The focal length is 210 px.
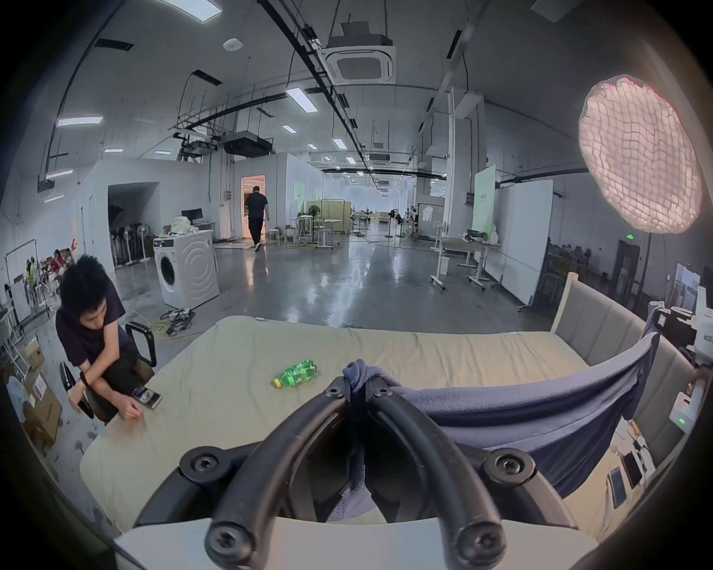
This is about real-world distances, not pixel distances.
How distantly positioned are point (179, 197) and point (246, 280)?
16.186 ft

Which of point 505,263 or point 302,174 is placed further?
point 302,174

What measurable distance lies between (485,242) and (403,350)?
306.1 centimetres

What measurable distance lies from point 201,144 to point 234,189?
209.0 cm

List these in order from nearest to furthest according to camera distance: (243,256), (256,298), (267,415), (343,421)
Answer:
1. (343,421)
2. (267,415)
3. (256,298)
4. (243,256)

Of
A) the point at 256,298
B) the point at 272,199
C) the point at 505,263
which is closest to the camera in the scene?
the point at 256,298

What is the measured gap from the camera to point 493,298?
268.4 cm

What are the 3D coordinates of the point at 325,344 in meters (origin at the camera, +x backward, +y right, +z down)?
(-0.896, -0.138, 0.259)

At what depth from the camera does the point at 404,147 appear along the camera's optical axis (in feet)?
22.250

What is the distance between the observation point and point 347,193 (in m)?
6.891

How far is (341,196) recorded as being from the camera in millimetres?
6937

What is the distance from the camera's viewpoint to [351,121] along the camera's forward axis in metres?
5.921

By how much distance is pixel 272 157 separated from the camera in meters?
5.784

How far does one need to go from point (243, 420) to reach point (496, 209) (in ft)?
14.920

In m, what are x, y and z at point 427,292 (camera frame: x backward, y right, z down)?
(-2.859, 1.000, 0.095)

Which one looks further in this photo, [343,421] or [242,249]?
[242,249]

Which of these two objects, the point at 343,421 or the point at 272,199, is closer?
the point at 343,421

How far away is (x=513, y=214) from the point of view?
2.735 m

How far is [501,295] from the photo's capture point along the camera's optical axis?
2.781 meters

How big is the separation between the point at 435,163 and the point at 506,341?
7224 mm

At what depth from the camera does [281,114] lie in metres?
5.117

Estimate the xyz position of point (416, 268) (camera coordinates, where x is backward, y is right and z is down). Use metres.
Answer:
(-4.038, 1.166, -0.348)

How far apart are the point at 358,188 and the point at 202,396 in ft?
23.968
